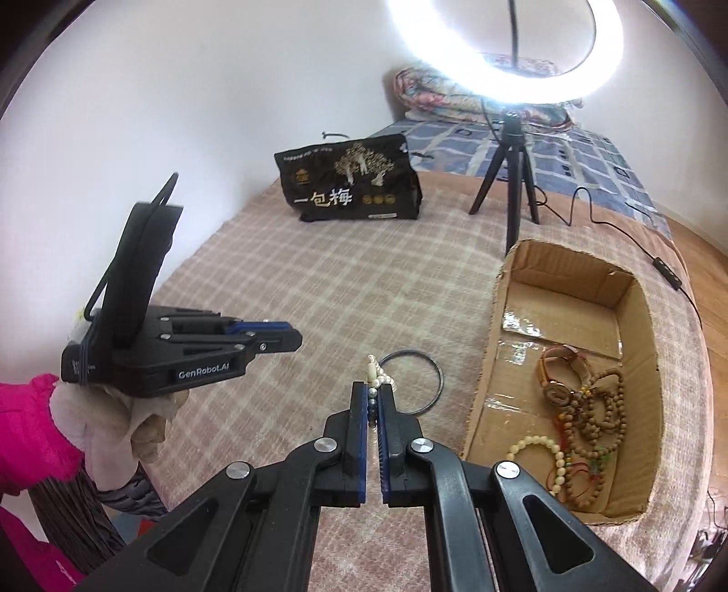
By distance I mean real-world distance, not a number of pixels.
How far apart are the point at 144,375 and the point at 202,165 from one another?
580 mm

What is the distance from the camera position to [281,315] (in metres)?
0.356

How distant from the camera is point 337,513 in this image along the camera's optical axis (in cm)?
19.7

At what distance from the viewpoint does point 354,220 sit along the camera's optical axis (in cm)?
47.0

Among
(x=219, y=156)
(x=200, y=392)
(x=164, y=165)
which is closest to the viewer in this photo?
(x=200, y=392)

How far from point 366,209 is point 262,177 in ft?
1.242

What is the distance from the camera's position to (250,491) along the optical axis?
2.34 inches

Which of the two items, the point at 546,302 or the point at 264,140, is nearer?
the point at 546,302

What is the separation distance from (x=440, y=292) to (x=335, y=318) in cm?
13.0

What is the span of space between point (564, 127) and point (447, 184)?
2.464 ft

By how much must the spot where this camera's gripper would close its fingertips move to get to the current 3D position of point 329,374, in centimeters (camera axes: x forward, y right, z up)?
(15.8, -4.0, -2.4)

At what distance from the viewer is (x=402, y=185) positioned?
394mm

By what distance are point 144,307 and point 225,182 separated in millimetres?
575

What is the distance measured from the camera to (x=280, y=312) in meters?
0.361

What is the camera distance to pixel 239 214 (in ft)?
1.960

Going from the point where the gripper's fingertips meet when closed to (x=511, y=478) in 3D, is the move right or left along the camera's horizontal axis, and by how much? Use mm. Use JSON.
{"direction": "right", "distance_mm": 38}

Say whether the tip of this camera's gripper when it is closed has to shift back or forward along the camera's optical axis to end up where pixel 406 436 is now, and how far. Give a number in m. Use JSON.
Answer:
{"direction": "back", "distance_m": 0.045}

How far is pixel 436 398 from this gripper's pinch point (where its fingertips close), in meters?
0.139

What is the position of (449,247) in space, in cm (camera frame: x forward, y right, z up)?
(37.9, 11.9, 9.8)

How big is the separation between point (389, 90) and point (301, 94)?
1.743ft

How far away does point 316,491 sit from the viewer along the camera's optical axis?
2.54 inches

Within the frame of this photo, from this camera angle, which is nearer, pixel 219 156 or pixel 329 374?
pixel 329 374

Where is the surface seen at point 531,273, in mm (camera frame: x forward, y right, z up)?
(289, 196, 51)

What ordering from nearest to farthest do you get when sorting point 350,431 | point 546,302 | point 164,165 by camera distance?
point 350,431 → point 546,302 → point 164,165

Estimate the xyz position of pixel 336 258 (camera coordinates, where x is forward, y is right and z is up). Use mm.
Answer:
(408, -43, 86)

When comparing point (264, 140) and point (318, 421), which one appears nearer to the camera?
point (318, 421)

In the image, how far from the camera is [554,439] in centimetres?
18.7
